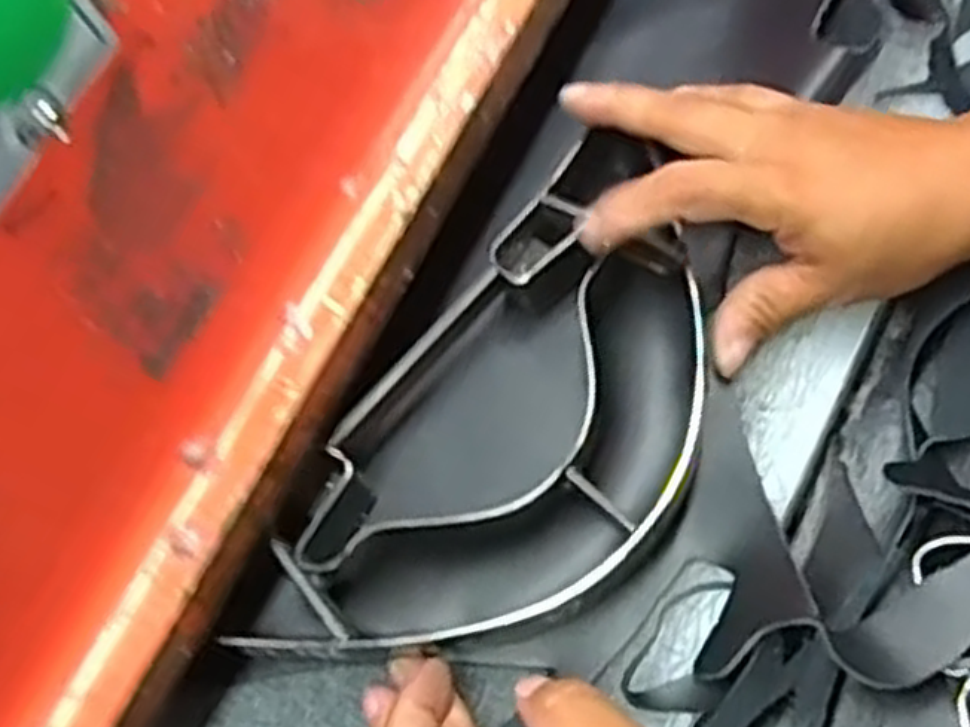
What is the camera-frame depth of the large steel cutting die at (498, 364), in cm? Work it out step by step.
Opposite edges: (660, 151), (240, 649)
True span across the line of sight: about 24.8 cm
Span in the image = sqrt((660 - 240)^2 + (649 - 151)^2) = 651 px
Focal length: about 1120 px
Depth = focal length * true span / span in the image = 1120 * 24.8 / 651 = 42.7 cm
